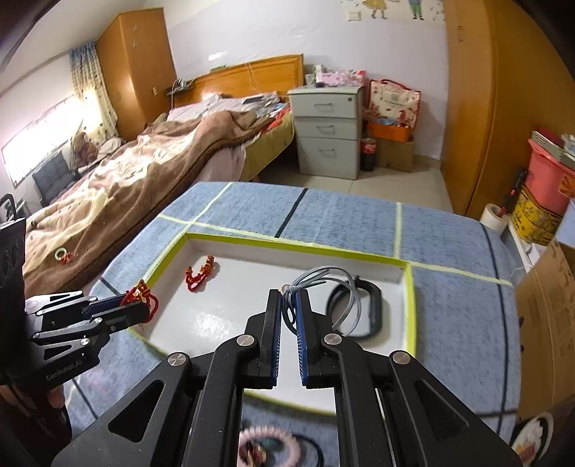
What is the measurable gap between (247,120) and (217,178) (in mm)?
619

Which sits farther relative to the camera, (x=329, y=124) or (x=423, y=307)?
(x=329, y=124)

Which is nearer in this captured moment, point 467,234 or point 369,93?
point 467,234

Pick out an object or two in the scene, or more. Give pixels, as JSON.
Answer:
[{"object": "bracelet", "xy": [63, 256]}, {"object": "grey cord", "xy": [323, 284]}]

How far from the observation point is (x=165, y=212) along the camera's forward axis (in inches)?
15.07

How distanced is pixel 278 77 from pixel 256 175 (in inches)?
36.29

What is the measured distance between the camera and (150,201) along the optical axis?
58.2 cm

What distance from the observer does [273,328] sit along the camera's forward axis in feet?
0.28

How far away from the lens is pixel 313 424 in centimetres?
13.3

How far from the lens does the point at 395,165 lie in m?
1.35

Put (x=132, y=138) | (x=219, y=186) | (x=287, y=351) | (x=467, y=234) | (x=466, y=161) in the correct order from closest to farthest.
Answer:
(x=287, y=351) → (x=467, y=234) → (x=219, y=186) → (x=466, y=161) → (x=132, y=138)

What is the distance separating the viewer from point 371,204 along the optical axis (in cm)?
31.5

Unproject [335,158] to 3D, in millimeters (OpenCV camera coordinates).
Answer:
(303, -513, 1276)

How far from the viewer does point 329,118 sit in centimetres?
109.3

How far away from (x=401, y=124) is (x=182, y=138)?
54.09 inches

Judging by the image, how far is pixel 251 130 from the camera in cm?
104.5

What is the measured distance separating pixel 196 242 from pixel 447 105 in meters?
1.68

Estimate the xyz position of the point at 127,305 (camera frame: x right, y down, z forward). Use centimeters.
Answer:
(-12.7, 5.1, 13.8)
